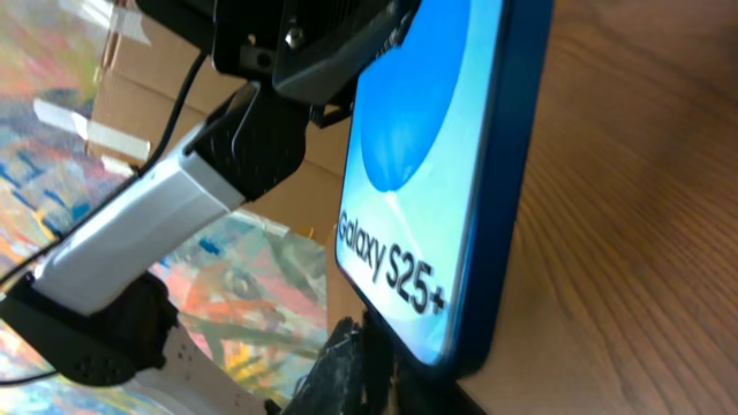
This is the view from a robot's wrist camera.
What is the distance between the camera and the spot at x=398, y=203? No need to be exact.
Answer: 77 mm
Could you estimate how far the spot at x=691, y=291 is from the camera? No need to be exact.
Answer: 261 mm
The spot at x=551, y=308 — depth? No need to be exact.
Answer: 351 mm
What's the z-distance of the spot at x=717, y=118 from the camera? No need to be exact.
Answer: 289 mm
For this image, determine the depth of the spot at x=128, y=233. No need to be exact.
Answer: 270 mm
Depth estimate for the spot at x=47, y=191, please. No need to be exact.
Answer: 907 mm
